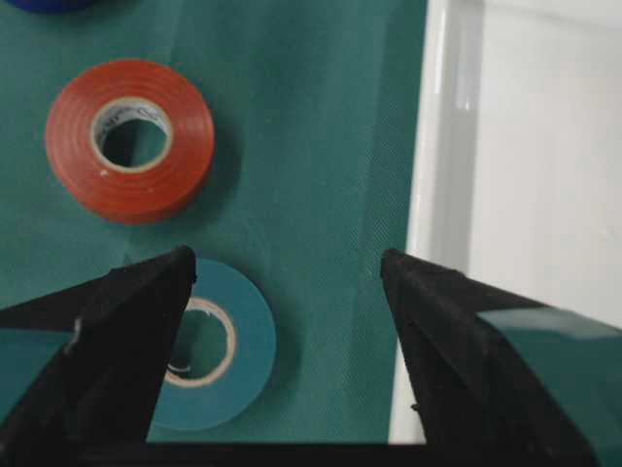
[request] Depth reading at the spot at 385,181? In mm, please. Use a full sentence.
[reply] The depth of the spot at 385,181 is 315 millimetres.
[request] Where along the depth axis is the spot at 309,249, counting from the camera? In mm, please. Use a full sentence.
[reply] The depth of the spot at 309,249 is 303 millimetres.
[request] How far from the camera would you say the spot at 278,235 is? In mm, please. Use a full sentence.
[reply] The spot at 278,235 lies at roughly 302 millimetres from the camera.
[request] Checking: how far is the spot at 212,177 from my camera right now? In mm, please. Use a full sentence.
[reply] The spot at 212,177 appears at a camera distance of 305 millimetres.
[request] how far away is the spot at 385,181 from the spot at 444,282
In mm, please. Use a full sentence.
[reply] In the real scene, the spot at 444,282 and the spot at 385,181 are separated by 199 millimetres, point to point.
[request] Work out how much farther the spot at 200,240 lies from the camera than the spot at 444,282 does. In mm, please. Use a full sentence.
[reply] The spot at 200,240 sits deeper in the scene than the spot at 444,282, by 177 millimetres.
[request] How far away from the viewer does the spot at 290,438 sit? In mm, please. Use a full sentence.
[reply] From the lens, the spot at 290,438 is about 281 millimetres away.
